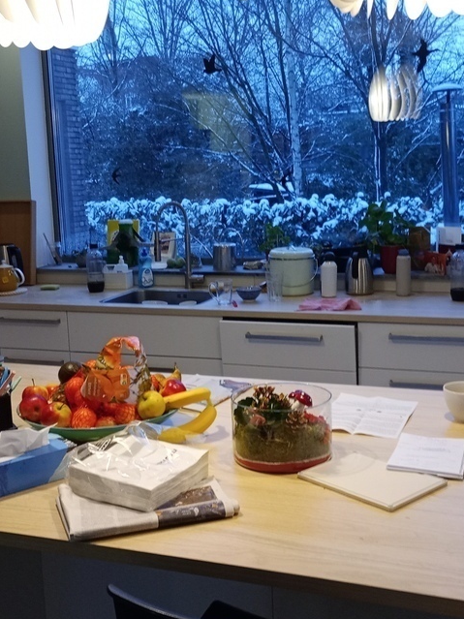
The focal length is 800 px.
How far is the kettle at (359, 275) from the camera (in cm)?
378.5
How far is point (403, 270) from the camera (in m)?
3.675
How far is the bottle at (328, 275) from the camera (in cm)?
374.2
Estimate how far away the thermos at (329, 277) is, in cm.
374.2
